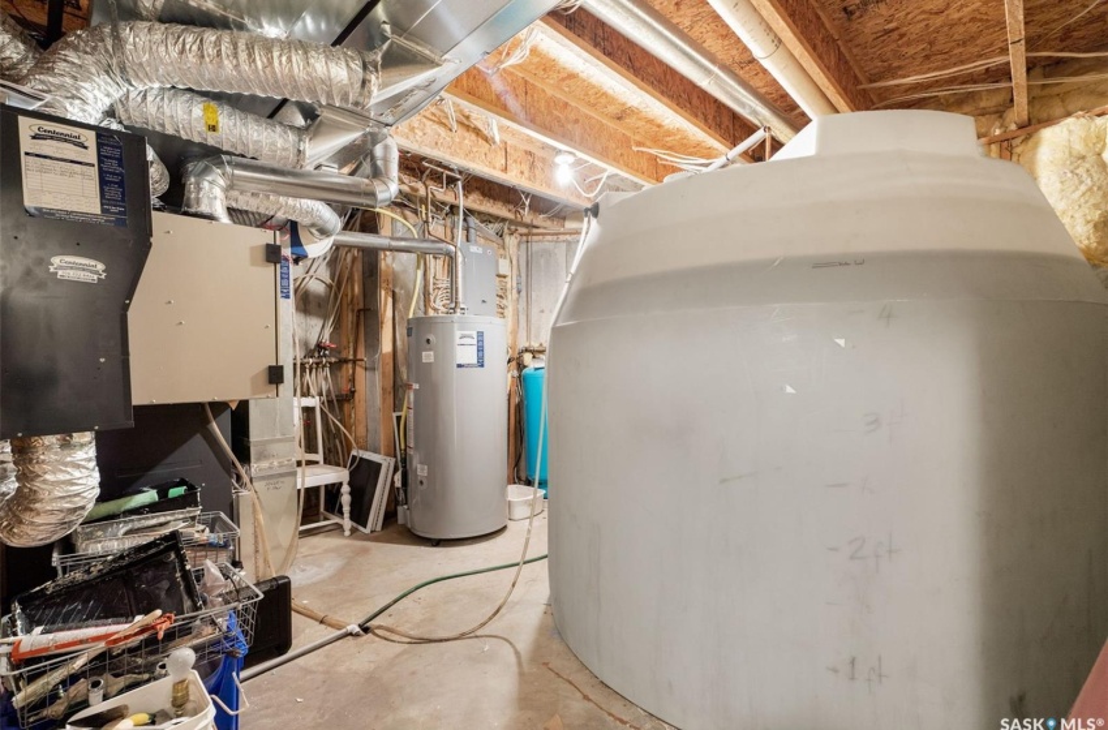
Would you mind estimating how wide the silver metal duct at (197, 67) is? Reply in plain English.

The real-world width of the silver metal duct at (197, 67) is close to 17 centimetres.

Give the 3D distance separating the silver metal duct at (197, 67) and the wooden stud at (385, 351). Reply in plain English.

A string stretched from the silver metal duct at (197, 67) to the wooden stud at (385, 351) would measure 198 centimetres.

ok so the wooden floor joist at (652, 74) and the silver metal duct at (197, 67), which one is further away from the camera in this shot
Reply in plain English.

Between the wooden floor joist at (652, 74) and the silver metal duct at (197, 67), the more distant from the lens is the wooden floor joist.

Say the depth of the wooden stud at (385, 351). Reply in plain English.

The wooden stud at (385, 351) has a depth from the camera of 347 centimetres.

